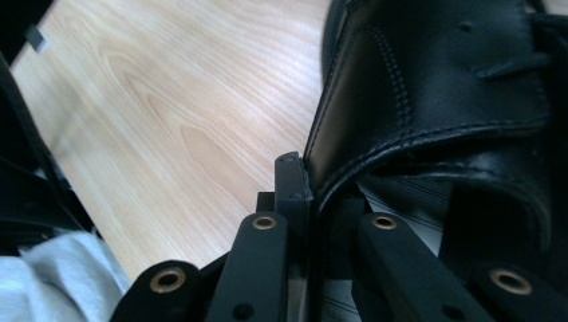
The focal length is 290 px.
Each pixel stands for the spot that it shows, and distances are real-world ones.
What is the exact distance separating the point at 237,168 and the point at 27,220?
35.1 centimetres

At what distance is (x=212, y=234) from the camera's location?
224mm

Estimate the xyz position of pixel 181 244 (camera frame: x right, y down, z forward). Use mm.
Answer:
(-82, 67, 233)

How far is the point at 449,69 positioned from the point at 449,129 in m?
0.019

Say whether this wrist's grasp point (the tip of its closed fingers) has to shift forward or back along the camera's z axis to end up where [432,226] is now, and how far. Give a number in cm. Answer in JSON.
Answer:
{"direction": "forward", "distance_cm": 5.3}

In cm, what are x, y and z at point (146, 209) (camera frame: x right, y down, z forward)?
(-12.0, 4.3, 25.5)

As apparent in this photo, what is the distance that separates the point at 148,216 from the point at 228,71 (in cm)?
14.4

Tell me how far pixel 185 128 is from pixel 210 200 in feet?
0.236

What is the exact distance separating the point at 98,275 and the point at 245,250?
0.283 meters

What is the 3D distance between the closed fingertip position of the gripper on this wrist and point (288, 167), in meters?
0.014

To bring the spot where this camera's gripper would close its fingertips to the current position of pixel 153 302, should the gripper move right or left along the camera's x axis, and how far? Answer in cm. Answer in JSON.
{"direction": "left", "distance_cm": 3.2}

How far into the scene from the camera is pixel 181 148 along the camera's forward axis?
254 millimetres

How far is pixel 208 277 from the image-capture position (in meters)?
0.062

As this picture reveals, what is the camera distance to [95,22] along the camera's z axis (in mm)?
348

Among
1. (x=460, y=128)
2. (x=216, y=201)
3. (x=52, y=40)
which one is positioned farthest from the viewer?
(x=52, y=40)

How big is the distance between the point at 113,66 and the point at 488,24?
344 mm

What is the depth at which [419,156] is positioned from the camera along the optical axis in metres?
0.075

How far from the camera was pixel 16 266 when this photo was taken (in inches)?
10.46

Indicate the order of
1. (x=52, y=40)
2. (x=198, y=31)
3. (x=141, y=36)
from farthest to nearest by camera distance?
(x=52, y=40)
(x=141, y=36)
(x=198, y=31)

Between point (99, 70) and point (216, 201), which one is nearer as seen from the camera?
point (216, 201)

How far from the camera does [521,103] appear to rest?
0.230ft

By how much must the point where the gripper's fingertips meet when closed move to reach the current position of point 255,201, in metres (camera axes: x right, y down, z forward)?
(-0.029, 0.024, 0.103)

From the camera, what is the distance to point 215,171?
23.5 cm

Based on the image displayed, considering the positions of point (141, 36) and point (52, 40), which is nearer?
point (141, 36)

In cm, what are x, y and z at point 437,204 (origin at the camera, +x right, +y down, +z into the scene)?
(8.8, 2.5, 16.5)

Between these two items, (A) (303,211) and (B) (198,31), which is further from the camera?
(B) (198,31)

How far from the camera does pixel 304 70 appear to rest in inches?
8.76
